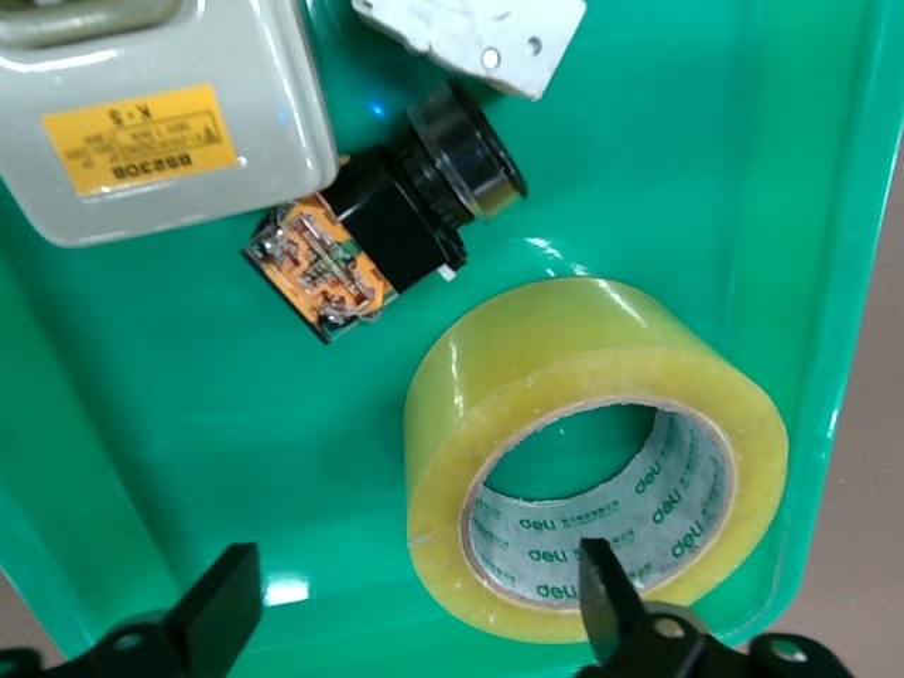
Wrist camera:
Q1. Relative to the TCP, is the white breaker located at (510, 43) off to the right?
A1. yes

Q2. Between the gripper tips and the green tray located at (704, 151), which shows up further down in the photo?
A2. the gripper tips

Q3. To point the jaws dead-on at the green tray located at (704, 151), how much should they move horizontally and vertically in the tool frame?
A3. right by 83 millimetres and up by 119 millimetres

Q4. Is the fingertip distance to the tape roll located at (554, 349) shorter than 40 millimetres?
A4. no

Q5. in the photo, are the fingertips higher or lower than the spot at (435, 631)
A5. higher

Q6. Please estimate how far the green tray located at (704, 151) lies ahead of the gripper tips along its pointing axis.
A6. roughly 7 millimetres

